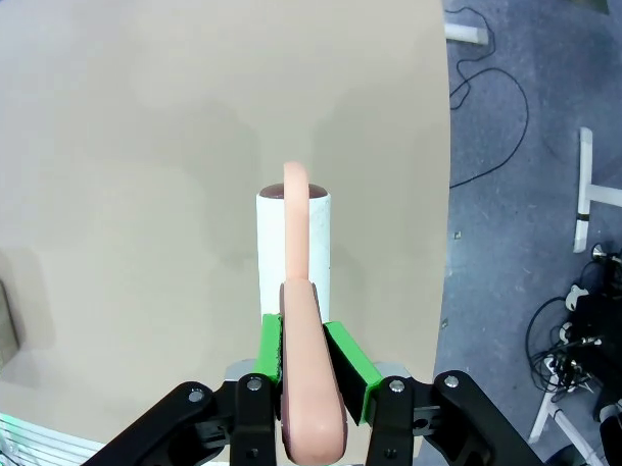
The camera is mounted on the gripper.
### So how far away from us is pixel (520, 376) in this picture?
approximately 49.8 inches

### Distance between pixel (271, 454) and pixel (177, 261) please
approximately 11.4 inches

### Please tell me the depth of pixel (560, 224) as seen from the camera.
approximately 45.2 inches

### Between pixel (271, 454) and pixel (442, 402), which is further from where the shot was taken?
pixel (442, 402)

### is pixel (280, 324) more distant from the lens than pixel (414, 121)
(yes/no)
no

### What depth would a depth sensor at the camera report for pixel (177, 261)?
approximately 13.3 inches

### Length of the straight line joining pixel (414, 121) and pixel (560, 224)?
approximately 46.3 inches

